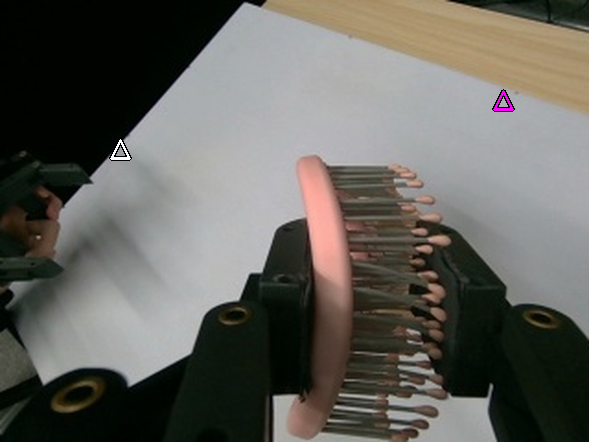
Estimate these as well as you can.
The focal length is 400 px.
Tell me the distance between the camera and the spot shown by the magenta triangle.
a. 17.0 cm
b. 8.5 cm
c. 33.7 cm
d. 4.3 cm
c
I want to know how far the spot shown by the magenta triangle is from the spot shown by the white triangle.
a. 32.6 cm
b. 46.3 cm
b
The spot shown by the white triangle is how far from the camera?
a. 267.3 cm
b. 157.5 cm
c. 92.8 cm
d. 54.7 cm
d
